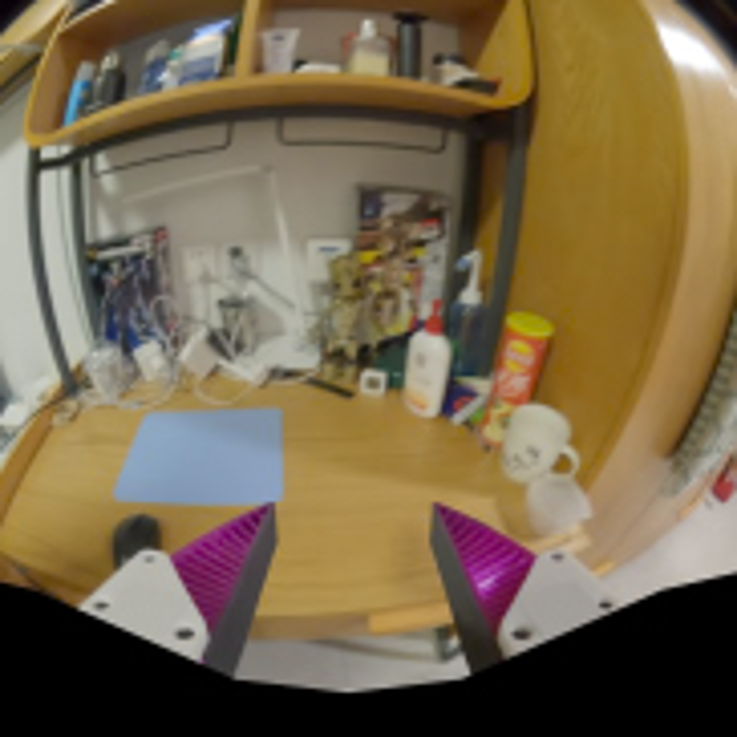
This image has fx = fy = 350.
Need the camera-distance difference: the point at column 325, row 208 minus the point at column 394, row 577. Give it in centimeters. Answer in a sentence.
Seen from the camera, the point at column 325, row 208 lies further off than the point at column 394, row 577 by about 33.9 centimetres.
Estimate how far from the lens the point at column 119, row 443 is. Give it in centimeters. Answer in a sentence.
In this image, the depth of the point at column 119, row 443 is roughly 49.7 centimetres.
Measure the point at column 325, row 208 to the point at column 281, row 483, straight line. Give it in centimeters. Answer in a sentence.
The estimated distance from the point at column 281, row 483 to the point at column 325, row 208 is 55.6 centimetres.
